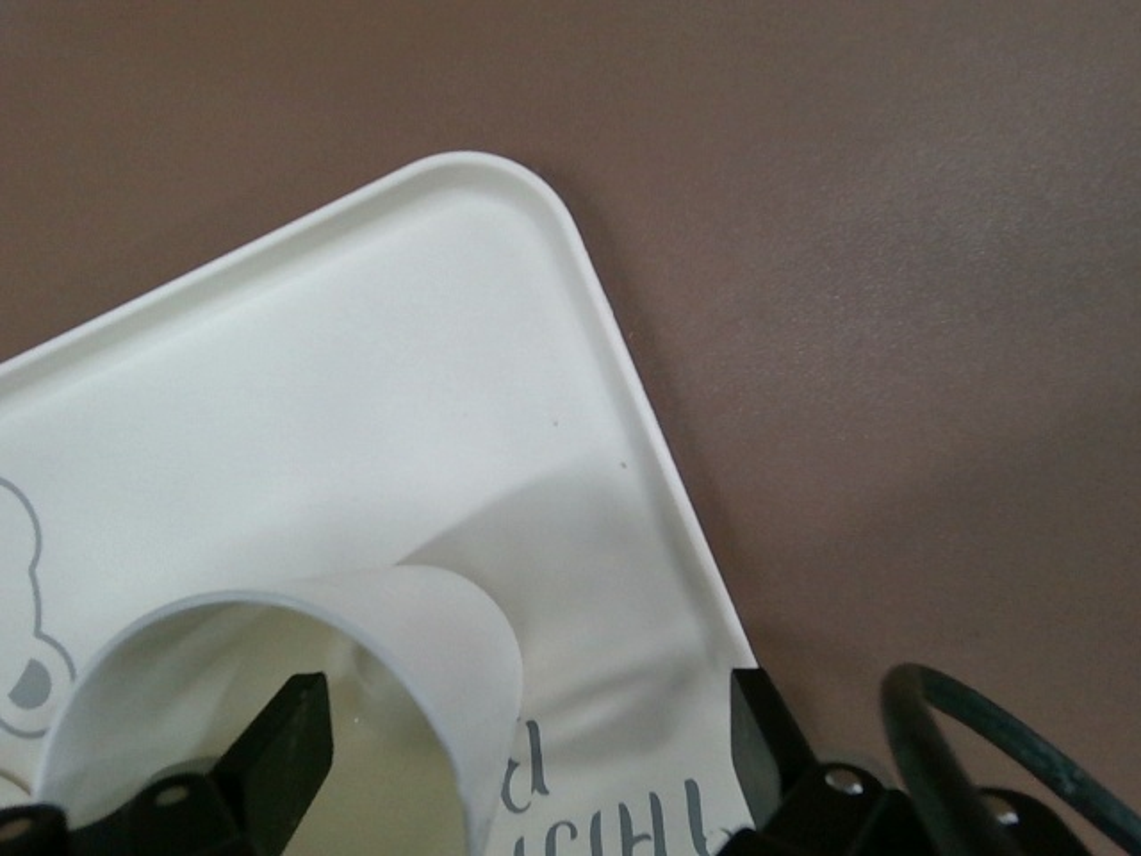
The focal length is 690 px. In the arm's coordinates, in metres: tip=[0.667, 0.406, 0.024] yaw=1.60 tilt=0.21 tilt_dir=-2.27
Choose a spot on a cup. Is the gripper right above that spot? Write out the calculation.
Cup: pixel (414, 650)
Where the gripper would land: (547, 653)
Offset right in the image ≈ -0.016 m
Offset up in the image ≈ 0.016 m
Image right, in the arm's axes = (cos(yaw), sin(yaw)) = (cos(1.60), sin(1.60)) = (-0.029, 1.000)
Image up, in the arm's axes = (-sin(yaw), cos(yaw)) = (-1.000, -0.029)
Move = offset right × image right + offset up × image up = -0.016 × (-0.029, 1.000) + 0.016 × (-1.000, -0.029) = (-0.016, -0.016) m
New position = tip + move = (0.667, 0.406) + (-0.016, -0.016) = (0.651, 0.390) m
Length of the move = √((-0.016)² + (-0.016)²) = 0.023 m
Lined up (within 0.02 m)? 0.023 ≥ 0.02, so no
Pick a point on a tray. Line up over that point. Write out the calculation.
Tray: pixel (394, 382)
Where the gripper would land: (547, 653)
Offset right in the image ≈ -0.042 m
Offset up in the image ≈ 0.074 m
Image right, in the arm's axes = (cos(yaw), sin(yaw)) = (cos(1.60), sin(1.60)) = (-0.029, 1.000)
Image up, in the arm's axes = (-sin(yaw), cos(yaw)) = (-1.000, -0.029)
Move = offset right × image right + offset up × image up = -0.042 × (-0.029, 1.000) + 0.074 × (-1.000, -0.029) = (-0.073, -0.044) m
New position = tip + move = (0.667, 0.406) + (-0.073, -0.044) = (0.594, 0.362) m
Length of the move = √((-0.073)² + (-0.044)²) = 0.085 m
Lined up before the move (within 0.02 m)? 0.085 ≥ 0.02, so no
